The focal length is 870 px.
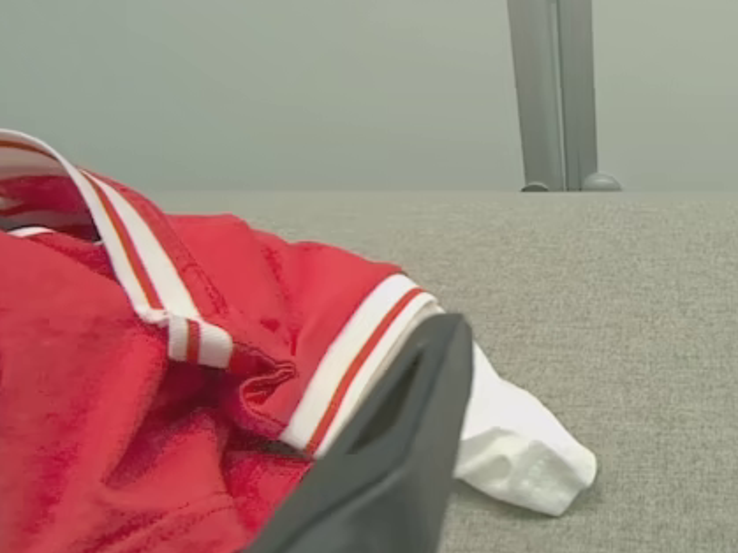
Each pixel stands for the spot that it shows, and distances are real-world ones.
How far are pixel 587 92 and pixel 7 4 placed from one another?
54.6cm

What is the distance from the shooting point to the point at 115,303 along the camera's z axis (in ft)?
0.927

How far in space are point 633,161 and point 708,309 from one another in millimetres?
489

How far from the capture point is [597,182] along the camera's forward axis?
0.830m

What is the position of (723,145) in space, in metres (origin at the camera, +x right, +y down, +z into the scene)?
(0.331, -0.126, 0.773)

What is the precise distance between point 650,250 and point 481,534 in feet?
0.631

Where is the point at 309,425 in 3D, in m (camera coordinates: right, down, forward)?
(-0.017, 0.046, 0.282)

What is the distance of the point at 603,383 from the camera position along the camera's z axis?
319mm

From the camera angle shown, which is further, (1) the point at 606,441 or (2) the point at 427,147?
(2) the point at 427,147

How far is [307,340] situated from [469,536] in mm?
87

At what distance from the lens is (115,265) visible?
0.955 feet

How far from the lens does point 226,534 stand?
24.8cm

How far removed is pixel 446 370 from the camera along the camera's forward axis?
100 mm

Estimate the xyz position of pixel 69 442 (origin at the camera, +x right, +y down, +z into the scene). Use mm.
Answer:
(-75, 44, 257)

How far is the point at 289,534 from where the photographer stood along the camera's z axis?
0.081 meters

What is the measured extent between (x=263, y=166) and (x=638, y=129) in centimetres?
37.4

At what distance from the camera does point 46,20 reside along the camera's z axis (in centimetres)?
91.1

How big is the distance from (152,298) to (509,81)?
578 millimetres

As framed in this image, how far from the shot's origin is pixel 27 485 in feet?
0.829
